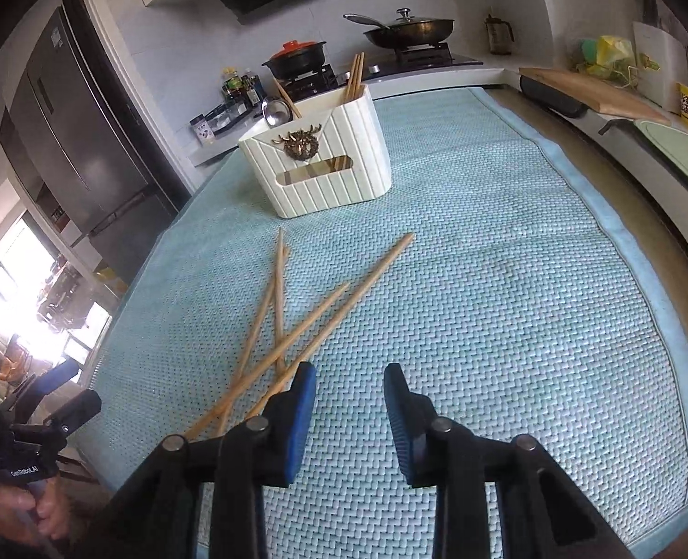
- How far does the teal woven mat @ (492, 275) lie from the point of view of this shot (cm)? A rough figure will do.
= 22
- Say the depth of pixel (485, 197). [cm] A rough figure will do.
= 28
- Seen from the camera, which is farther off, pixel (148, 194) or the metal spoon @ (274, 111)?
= pixel (148, 194)
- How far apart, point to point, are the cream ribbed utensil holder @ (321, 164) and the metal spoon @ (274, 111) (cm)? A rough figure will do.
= 14
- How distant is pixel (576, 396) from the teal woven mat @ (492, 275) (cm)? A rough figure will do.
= 12
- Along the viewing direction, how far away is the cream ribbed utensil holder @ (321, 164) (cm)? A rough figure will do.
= 31
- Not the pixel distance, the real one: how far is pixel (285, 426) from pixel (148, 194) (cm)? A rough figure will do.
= 118
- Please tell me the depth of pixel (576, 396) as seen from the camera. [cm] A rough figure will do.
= 13
